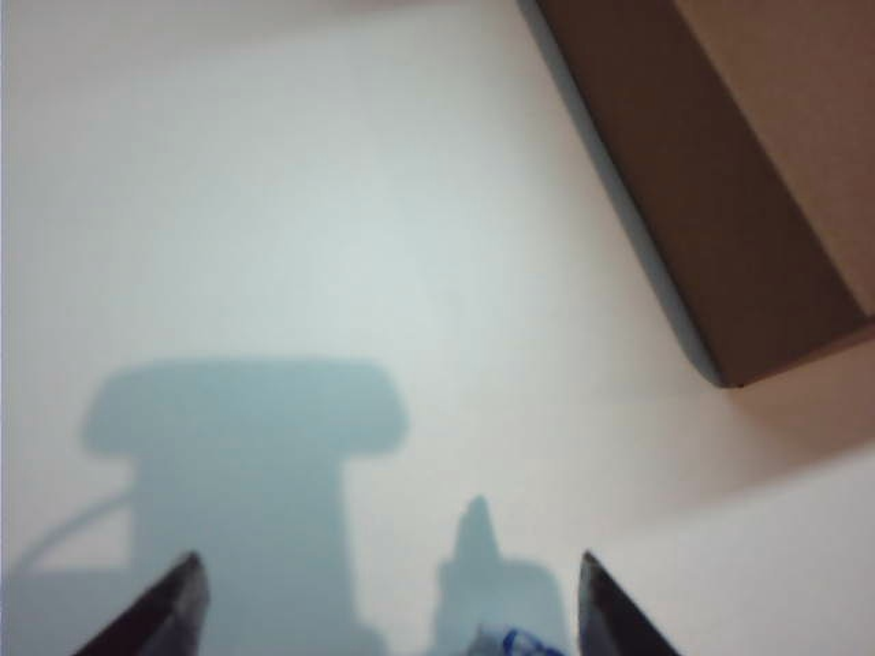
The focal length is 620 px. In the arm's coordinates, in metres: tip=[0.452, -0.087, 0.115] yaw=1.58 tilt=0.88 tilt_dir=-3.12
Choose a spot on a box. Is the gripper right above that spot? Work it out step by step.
Box: at (711, 179)
Spot straight below the gripper: (412, 576)
Error right in the picture ≈ 0.074 m
Error up in the picture ≈ 0.096 m
Picture right, in the arm's axes = (cos(yaw), sin(yaw)) = (cos(1.58), sin(1.58)) = (-0.009, 1.000)
Picture up, in the arm's axes = (-sin(yaw), cos(yaw)) = (-1.000, -0.009)
Move = error right · picture right + error up · picture up = 0.074 · (-0.009, 1.000) + 0.096 · (-1.000, -0.009) = (-0.097, 0.073) m
New position = tip + move = (0.452, -0.087) + (-0.097, 0.073) = (0.355, -0.014) m
Distance to move = √((-0.097)² + 0.073²) = 0.121 m
Lined up (within 0.02 m)? 0.121 ≥ 0.02, so no
